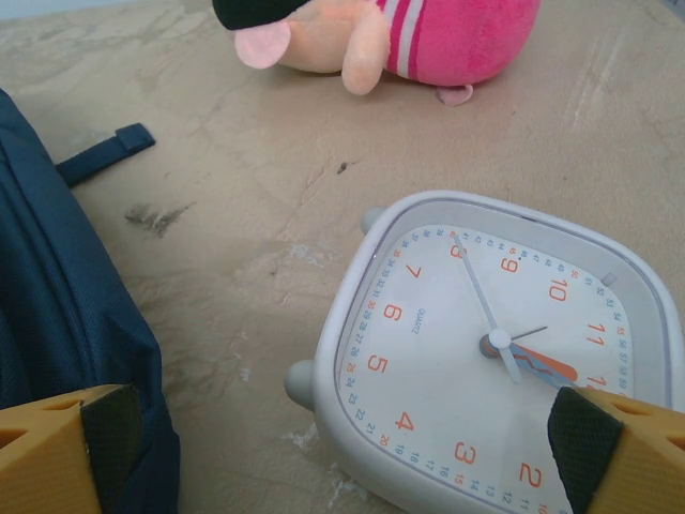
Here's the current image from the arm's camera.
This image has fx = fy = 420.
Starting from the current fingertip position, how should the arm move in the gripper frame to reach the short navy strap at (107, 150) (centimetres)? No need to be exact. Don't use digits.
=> Left thirteen centimetres, then up two centimetres, then forward sixteen centimetres.
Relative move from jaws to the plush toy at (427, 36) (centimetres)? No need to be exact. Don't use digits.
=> Right four centimetres, then up eight centimetres, then forward fifteen centimetres.
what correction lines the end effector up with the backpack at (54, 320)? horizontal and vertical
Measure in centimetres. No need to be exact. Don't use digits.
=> Left eight centimetres, then up one centimetre.
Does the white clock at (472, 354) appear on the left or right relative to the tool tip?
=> Right.
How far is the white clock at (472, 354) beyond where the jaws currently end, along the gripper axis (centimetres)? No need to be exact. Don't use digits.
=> Two centimetres.
